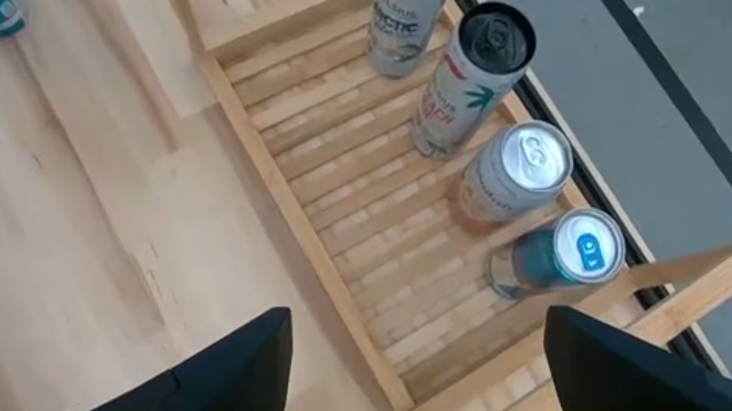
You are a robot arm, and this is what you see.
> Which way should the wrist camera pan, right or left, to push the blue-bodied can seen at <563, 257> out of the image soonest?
Left.
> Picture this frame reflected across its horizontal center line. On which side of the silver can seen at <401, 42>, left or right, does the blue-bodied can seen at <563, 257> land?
Right.
